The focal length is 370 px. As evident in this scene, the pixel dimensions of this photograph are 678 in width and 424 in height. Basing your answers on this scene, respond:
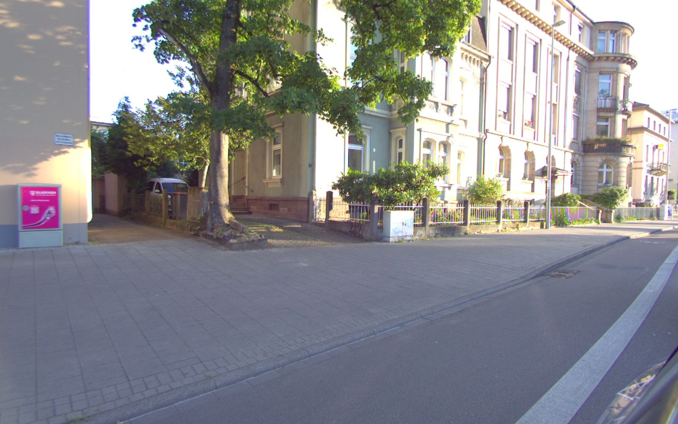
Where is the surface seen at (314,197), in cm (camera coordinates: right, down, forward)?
(-94, -52, 1429)

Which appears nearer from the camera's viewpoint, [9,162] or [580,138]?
[9,162]

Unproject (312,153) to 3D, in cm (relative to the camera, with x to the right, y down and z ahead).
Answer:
(-103, -221, 1447)

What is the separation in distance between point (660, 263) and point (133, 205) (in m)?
20.6

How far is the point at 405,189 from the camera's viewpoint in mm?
13291

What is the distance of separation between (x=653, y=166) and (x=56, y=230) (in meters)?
58.7

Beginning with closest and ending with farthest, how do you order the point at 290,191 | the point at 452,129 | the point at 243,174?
the point at 290,191, the point at 452,129, the point at 243,174

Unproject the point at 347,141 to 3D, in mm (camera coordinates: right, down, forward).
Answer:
(346, -2831, 15548)

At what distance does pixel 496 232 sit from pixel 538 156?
14412 millimetres

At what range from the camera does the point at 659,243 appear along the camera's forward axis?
46.4 feet

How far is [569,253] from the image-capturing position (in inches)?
418

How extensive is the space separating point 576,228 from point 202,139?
59.2 ft

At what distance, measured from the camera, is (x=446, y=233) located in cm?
1396

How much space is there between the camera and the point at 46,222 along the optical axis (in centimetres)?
797

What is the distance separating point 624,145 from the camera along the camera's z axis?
3223 centimetres

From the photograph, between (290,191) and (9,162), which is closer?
(9,162)

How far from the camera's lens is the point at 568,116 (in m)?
30.0

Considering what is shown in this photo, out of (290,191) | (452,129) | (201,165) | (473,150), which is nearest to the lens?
(201,165)

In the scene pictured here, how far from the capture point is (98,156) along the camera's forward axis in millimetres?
23722

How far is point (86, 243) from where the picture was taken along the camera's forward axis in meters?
8.64

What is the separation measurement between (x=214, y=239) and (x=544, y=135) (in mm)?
26023

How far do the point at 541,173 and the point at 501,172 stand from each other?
5271mm

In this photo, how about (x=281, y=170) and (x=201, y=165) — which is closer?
(x=201, y=165)
